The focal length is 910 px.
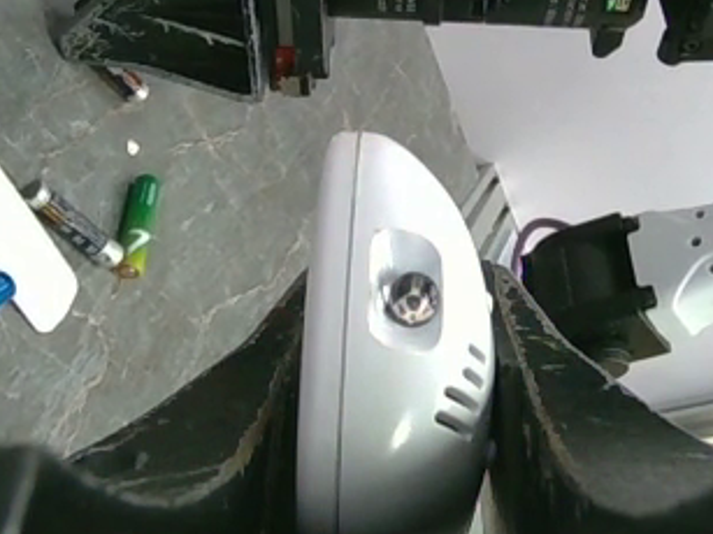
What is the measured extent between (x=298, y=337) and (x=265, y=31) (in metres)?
0.211

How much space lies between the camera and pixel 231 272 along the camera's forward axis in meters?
0.413

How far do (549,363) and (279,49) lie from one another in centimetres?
23.0

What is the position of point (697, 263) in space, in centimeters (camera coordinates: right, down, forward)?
(18.3, -0.2, 47.9)

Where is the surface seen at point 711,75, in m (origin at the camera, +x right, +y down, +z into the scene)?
(0.311, -0.167, 0.766)

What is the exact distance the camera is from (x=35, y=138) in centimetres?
32.1

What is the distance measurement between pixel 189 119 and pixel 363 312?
34.1cm

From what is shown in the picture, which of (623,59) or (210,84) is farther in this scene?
(623,59)

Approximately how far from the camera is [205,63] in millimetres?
328

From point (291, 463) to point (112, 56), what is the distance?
0.899ft

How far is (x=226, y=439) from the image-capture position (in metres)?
0.084

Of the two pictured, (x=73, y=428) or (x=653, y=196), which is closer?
(x=73, y=428)

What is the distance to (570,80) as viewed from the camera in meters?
0.800

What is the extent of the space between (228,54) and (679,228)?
287mm

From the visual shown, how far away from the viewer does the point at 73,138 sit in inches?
13.33

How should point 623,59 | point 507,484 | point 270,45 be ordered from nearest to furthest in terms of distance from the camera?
point 507,484
point 270,45
point 623,59

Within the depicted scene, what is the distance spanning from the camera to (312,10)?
289mm

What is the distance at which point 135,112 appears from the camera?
376 mm

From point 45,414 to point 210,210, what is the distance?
0.443ft

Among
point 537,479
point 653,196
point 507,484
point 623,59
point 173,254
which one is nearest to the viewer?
point 537,479

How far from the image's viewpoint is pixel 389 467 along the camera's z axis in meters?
0.084

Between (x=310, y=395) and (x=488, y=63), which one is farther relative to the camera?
(x=488, y=63)

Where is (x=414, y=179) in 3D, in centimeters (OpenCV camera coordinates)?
(0.6, -0.9, 9.7)
